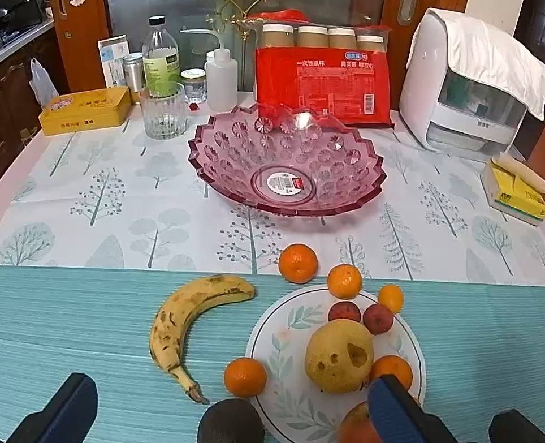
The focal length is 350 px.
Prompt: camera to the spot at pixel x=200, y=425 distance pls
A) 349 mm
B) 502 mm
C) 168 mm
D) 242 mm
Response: D

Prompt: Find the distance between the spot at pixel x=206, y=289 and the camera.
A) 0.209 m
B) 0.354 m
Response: B

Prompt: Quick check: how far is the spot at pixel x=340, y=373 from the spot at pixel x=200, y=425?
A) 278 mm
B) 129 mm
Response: B

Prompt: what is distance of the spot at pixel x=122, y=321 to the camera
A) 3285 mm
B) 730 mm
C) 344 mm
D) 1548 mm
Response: C

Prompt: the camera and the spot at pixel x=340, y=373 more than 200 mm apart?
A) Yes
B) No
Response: A

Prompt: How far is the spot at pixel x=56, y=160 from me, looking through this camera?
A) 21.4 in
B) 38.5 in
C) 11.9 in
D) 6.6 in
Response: A

